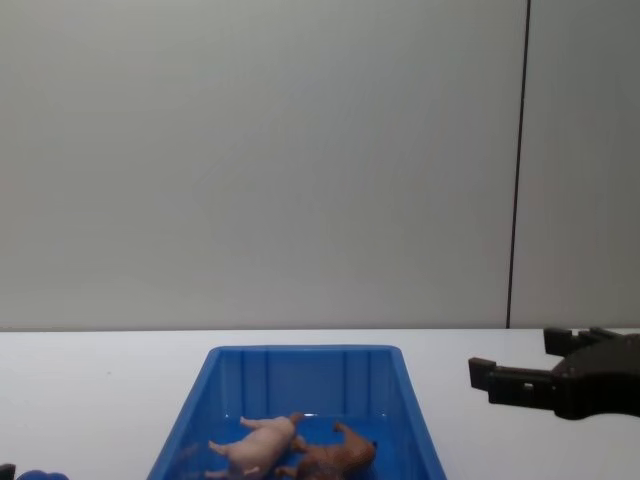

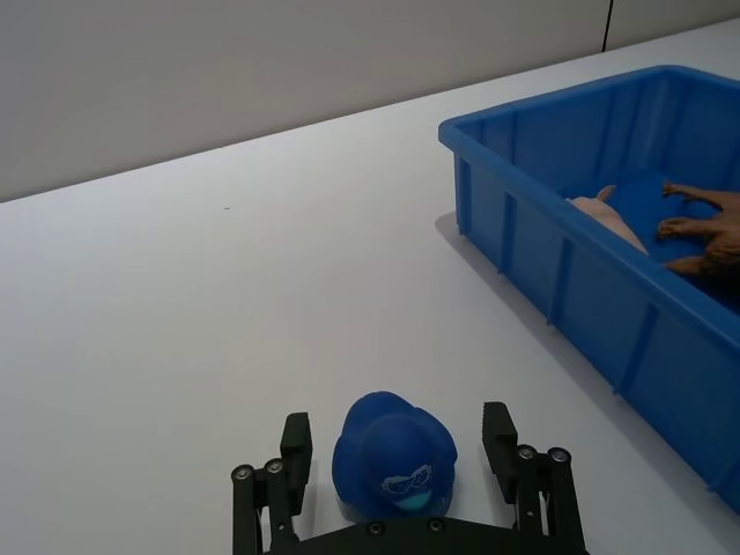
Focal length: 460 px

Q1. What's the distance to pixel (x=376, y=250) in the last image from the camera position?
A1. roughly 29.1 cm

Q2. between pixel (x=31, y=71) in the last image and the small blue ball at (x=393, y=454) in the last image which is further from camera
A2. pixel (x=31, y=71) in the last image

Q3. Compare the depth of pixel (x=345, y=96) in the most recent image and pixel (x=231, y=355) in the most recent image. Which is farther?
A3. pixel (x=345, y=96) in the most recent image

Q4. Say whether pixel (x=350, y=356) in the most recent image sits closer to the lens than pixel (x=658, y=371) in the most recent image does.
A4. no

